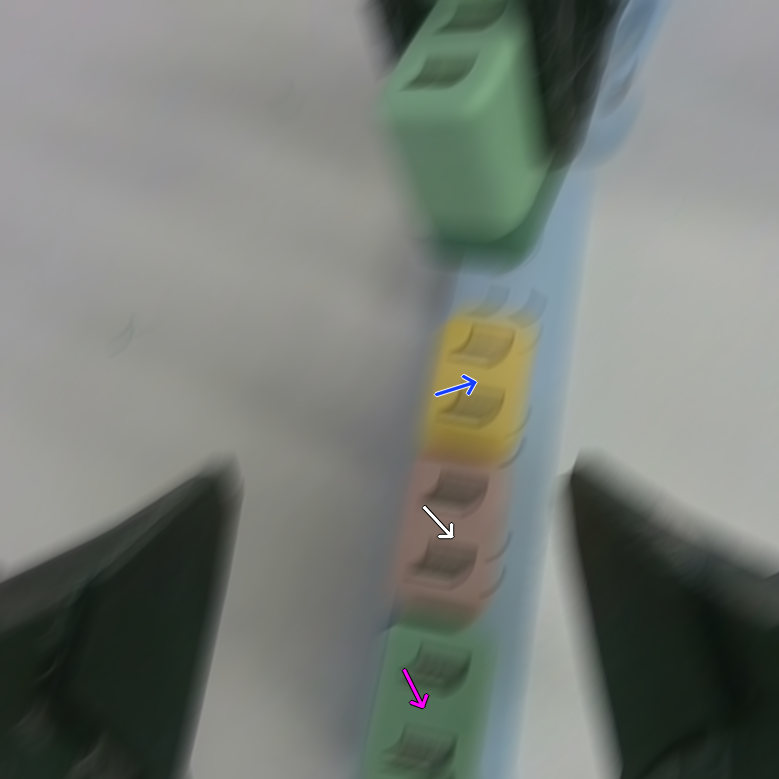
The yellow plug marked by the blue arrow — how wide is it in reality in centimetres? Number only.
2.5
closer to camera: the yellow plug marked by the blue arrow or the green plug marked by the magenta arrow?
green plug
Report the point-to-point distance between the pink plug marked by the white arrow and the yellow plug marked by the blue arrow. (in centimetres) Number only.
4.2
